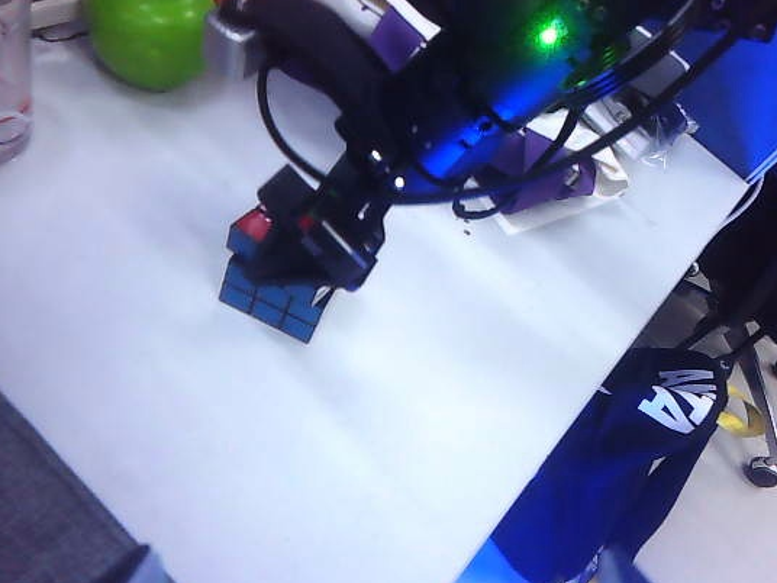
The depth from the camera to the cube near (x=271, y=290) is 36.5 centimeters.
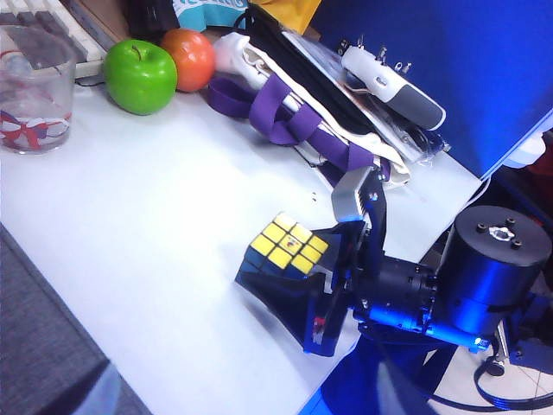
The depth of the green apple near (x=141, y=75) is 42.9 centimeters.
